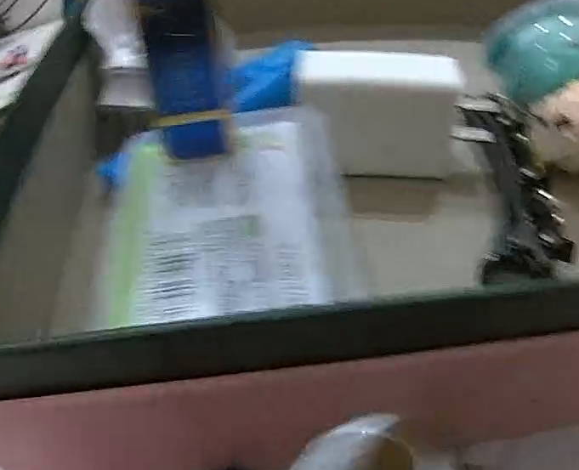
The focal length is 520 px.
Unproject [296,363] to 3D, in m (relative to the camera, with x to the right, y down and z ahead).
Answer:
(0.001, 0.020, 0.082)

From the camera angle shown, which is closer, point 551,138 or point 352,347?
point 352,347

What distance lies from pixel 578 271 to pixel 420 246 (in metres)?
0.050

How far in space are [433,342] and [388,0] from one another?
227 millimetres

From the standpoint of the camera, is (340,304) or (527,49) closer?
(340,304)

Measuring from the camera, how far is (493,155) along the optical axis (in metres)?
0.168

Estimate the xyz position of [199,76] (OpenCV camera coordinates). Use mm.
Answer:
(-21, -38, 119)

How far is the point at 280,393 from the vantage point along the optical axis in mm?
85

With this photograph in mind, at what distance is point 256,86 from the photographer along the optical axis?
0.195 m

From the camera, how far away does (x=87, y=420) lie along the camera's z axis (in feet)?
0.279

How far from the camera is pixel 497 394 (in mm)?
94

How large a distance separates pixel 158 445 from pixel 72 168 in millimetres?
114

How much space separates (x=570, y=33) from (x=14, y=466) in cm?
22.7

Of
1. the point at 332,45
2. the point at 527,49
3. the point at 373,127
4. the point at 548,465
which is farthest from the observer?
the point at 332,45

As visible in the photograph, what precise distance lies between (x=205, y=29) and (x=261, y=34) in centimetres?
16.1

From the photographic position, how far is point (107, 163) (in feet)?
0.589

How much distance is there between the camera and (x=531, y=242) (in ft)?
0.443

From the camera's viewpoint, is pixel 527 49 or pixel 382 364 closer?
pixel 382 364

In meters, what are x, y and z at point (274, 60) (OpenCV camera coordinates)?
(-0.007, -0.070, 0.203)

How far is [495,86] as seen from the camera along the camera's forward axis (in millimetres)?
220

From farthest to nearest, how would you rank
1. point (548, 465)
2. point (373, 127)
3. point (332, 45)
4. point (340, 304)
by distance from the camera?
point (332, 45) > point (373, 127) > point (548, 465) > point (340, 304)

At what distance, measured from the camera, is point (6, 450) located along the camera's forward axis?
93mm

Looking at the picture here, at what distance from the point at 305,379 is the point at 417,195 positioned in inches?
3.97
